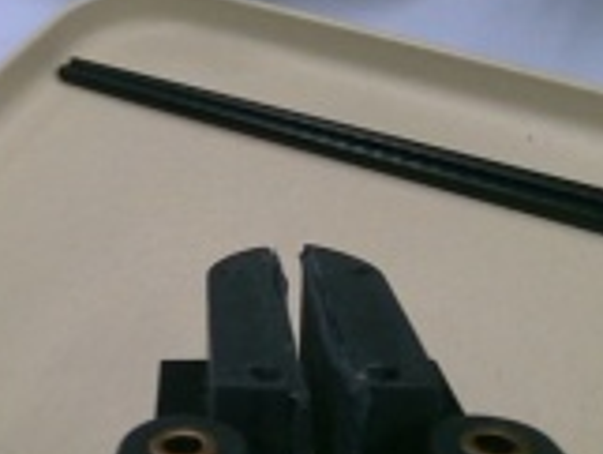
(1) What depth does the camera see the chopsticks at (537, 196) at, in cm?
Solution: 20.8 cm
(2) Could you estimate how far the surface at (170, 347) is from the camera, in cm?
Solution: 17.4 cm
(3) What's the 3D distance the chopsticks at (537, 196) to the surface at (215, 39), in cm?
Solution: 10.7 cm
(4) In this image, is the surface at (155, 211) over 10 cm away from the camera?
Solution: yes
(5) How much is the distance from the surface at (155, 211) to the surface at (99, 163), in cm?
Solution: 2.4 cm
